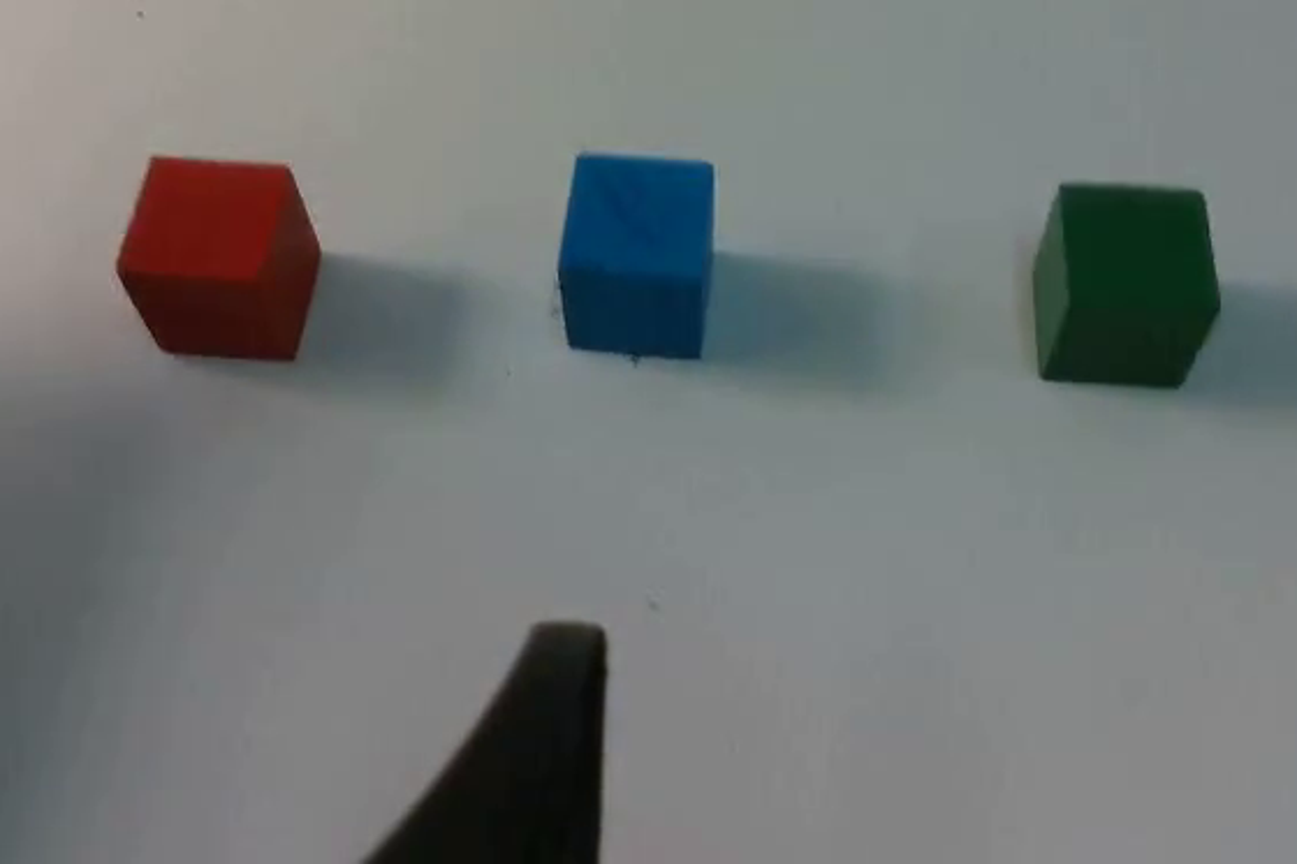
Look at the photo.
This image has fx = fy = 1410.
Would the blue cube near 635,237 be too wide for fingers opened to 10 centimetres? Write 1 for yes and 0 for no. 0
Does the blue cube near 635,237 appear to the left or to the right of the red cube near 218,255 in the frame? right
If the robot picked up the green cube near 1124,262, would it need to carry it left or right to reach the blue cube near 635,237? left
Is the red cube near 218,255 less than 3 centimetres wide from edge to edge? Write 1 for yes and 0 for no. 0
